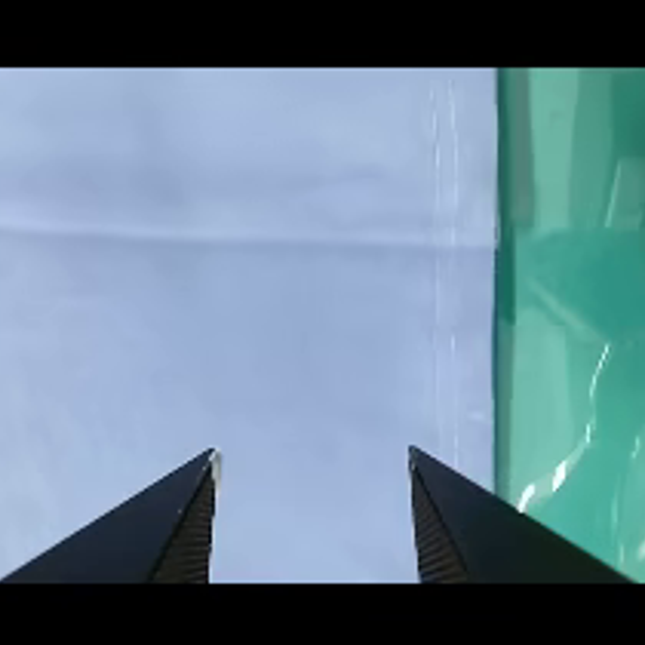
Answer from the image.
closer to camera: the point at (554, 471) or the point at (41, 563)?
point at (41, 563)
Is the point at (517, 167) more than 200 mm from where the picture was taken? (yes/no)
Yes
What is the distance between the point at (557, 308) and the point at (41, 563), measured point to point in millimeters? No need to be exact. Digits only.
213
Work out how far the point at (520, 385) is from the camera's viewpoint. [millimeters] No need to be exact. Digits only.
278
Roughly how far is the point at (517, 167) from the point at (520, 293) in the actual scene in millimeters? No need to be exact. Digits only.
46
